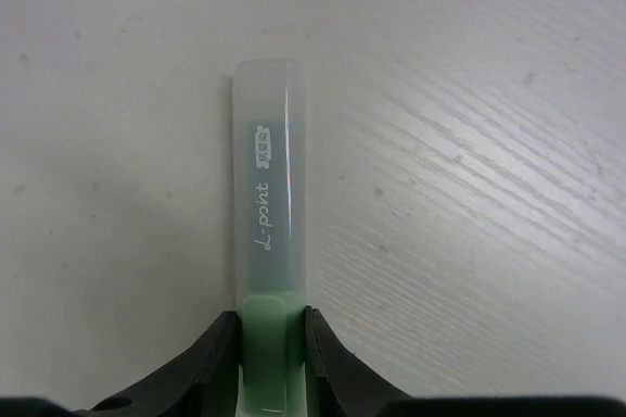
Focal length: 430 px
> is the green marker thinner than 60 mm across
Yes.
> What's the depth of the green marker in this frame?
137 mm.
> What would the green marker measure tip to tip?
117 mm.
